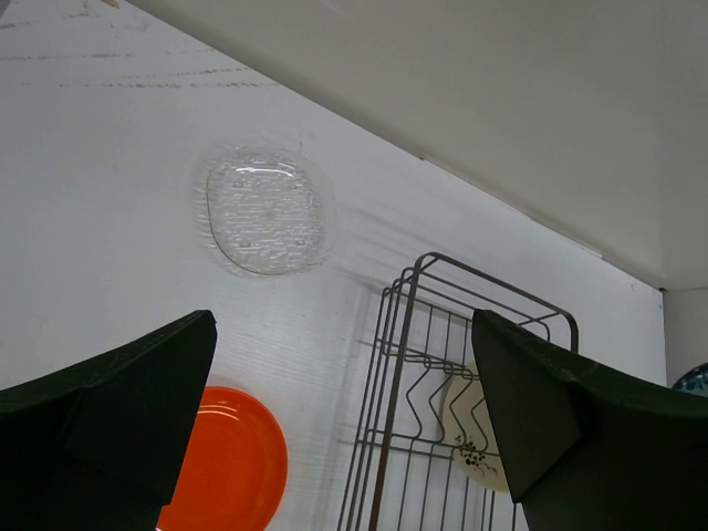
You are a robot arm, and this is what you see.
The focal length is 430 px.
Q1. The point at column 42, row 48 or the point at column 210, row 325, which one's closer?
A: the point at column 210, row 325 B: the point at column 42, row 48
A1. A

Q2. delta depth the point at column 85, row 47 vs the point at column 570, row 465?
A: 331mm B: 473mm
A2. A

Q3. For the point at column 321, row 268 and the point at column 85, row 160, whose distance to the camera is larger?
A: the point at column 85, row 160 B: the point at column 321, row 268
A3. B

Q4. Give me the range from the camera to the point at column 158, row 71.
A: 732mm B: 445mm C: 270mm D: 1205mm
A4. B

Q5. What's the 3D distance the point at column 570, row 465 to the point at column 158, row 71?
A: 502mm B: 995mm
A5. A

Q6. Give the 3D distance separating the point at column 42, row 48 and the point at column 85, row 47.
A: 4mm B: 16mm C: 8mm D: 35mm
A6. D

